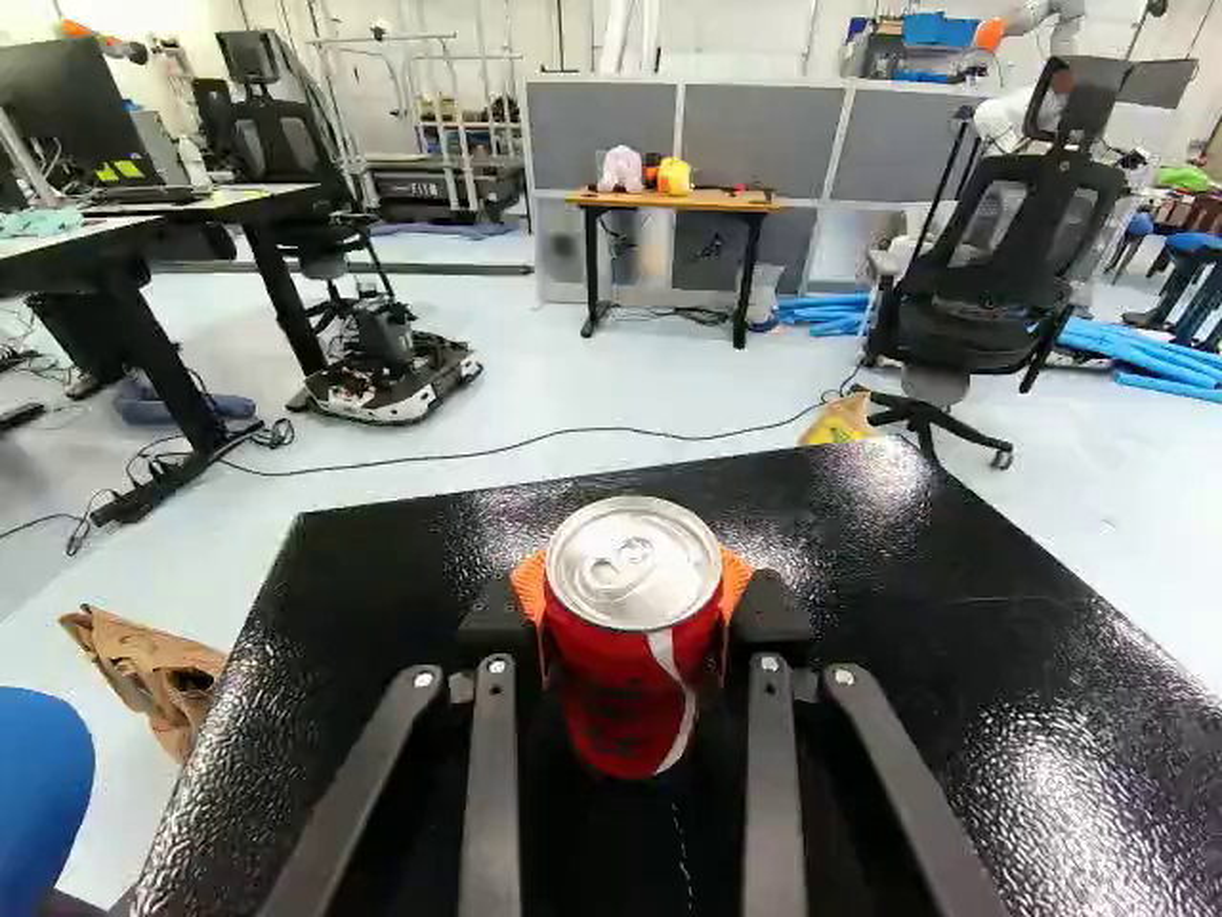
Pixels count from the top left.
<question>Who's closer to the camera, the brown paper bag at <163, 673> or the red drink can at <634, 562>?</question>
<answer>The red drink can is closer to the camera.</answer>
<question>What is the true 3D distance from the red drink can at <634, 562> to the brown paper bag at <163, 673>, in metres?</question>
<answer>approx 1.010 m</answer>
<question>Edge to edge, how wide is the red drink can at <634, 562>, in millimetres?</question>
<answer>48 mm or so.</answer>
